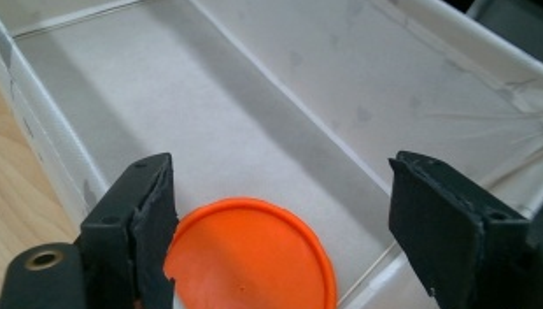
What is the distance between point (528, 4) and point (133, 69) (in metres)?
1.45

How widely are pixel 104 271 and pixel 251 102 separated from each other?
14.90 inches

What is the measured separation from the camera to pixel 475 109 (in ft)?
1.00

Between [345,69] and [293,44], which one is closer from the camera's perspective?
[345,69]

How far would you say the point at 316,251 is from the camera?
1.051ft

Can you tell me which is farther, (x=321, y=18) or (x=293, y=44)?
(x=293, y=44)

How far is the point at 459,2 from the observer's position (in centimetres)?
176.0

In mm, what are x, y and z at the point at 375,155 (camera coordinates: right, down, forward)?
(108, 1, 404)

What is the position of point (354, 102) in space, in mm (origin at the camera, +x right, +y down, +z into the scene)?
(85, -53, 395)

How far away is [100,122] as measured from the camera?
38.1 centimetres

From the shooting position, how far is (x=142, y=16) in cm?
48.3

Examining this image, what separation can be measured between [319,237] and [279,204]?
0.160 feet

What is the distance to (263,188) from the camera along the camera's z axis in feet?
1.24

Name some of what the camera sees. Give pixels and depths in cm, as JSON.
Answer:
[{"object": "orange round lid", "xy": [249, 278], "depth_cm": 30.2}]

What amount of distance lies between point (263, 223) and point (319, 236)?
0.06 metres

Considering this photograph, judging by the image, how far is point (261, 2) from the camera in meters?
0.43

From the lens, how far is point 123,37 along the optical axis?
45.5cm

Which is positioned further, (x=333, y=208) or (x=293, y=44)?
(x=293, y=44)
